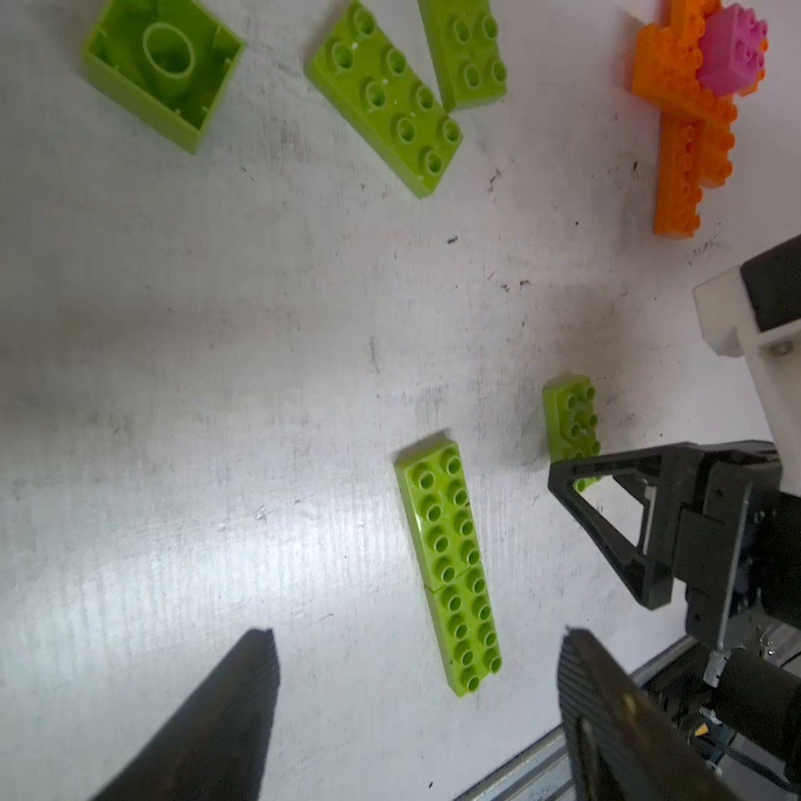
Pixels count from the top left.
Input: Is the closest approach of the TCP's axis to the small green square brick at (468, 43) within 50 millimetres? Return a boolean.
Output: false
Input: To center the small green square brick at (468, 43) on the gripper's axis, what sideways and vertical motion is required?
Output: right by 21 millimetres; up by 129 millimetres
